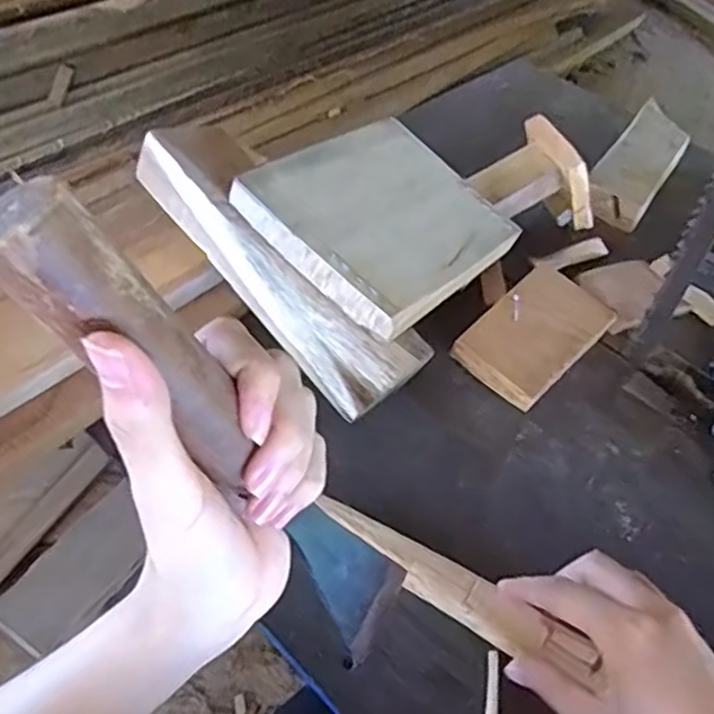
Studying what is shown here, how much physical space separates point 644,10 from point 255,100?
1534 mm

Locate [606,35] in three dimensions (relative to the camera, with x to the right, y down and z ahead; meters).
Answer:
(0.817, -1.053, 2.295)

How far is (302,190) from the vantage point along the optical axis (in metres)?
0.464

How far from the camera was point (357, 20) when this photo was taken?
1.648m

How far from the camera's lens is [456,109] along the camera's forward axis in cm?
74.9

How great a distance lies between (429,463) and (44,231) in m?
0.315

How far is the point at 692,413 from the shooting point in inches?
19.55

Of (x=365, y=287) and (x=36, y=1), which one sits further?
(x=36, y=1)

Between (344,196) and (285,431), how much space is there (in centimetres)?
27.8

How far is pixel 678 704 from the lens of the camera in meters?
0.277

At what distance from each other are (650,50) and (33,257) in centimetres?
266.0

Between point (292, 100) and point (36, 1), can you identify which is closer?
point (36, 1)

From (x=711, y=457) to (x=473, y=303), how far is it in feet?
0.638

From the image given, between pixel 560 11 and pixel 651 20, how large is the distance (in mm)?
487

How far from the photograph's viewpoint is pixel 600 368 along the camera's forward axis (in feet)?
1.684

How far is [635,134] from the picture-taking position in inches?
26.79

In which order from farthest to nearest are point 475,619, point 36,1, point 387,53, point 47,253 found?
point 387,53 → point 36,1 → point 475,619 → point 47,253

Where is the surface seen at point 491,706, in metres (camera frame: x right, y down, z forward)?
(0.068, 0.176, 0.353)

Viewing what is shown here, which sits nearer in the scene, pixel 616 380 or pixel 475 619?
pixel 475 619

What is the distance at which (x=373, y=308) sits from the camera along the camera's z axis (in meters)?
0.432

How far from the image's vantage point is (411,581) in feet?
1.236

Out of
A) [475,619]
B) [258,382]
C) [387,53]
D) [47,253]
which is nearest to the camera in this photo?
[47,253]

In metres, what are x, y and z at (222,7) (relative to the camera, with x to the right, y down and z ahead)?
(-0.278, -0.723, 1.449)
